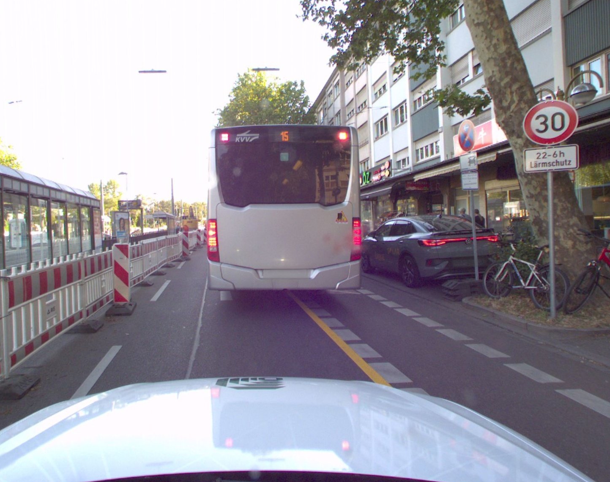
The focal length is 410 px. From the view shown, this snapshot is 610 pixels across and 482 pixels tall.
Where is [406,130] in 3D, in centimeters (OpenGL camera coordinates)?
(587, 655, -2543)

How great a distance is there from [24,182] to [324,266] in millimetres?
7714

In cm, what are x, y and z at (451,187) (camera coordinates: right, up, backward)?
(676, 253, -2068)

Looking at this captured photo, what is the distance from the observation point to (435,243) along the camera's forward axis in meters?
9.01

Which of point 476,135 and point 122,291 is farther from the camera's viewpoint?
point 476,135

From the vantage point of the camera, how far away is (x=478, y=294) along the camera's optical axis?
807cm

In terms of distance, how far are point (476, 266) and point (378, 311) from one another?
2354 millimetres

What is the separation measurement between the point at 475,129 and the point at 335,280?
383 cm

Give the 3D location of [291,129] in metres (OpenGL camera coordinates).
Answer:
(-0.25, 1.80, -6.64)

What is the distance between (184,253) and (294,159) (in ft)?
38.8

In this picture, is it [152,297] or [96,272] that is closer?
[96,272]

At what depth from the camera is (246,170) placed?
6.46 m

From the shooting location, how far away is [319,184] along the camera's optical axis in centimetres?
662

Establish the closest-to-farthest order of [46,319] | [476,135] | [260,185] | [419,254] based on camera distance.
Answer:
[46,319]
[260,185]
[476,135]
[419,254]

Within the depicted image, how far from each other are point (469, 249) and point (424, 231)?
36.3 inches

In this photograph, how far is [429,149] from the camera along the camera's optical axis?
73.3 ft

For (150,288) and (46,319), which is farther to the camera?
(150,288)

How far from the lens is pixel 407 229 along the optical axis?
989 centimetres

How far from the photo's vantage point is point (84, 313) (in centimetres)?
561

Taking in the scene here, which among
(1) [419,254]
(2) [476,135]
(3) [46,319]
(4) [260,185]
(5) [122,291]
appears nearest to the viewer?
(3) [46,319]

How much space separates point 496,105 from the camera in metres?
6.82

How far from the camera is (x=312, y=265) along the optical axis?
670 cm

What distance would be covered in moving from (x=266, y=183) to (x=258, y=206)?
386mm
